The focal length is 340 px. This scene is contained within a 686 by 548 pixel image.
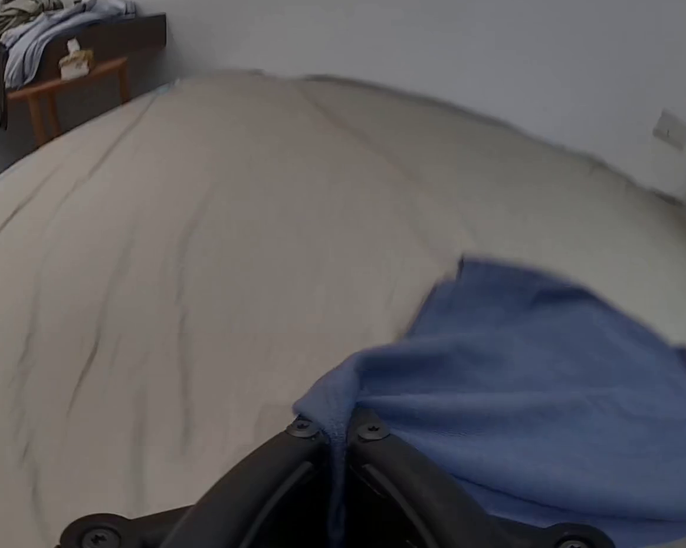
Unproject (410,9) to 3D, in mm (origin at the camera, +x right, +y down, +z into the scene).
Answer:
(213, -825, 822)

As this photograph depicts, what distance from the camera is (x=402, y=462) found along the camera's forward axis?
7.3cm

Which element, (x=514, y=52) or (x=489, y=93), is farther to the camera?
(x=489, y=93)

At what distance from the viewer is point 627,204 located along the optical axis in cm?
70.5

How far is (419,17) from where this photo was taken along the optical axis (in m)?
0.834

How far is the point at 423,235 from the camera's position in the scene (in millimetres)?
450

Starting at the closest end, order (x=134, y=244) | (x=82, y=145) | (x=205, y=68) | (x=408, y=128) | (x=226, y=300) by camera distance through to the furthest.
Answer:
(x=226, y=300) < (x=134, y=244) < (x=82, y=145) < (x=408, y=128) < (x=205, y=68)

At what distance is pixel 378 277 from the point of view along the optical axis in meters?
0.381

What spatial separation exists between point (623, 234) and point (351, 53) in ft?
3.194

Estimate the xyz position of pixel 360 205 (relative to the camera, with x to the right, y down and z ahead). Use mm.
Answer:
(26, -99, 481)

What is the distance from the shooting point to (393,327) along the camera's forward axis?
13.07 inches

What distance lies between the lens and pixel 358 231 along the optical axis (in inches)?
17.21

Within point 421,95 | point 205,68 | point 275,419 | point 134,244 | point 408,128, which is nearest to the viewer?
point 275,419

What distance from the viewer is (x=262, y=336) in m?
0.306

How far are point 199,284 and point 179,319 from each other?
1.97 inches

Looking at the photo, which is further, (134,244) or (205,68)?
(205,68)

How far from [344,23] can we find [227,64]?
492 millimetres

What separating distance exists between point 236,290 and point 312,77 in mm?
998

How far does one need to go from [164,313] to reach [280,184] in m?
0.277

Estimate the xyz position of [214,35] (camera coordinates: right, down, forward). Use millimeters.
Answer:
(-499, -912, 1015)

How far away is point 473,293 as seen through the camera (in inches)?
13.57

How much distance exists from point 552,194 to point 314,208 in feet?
1.753
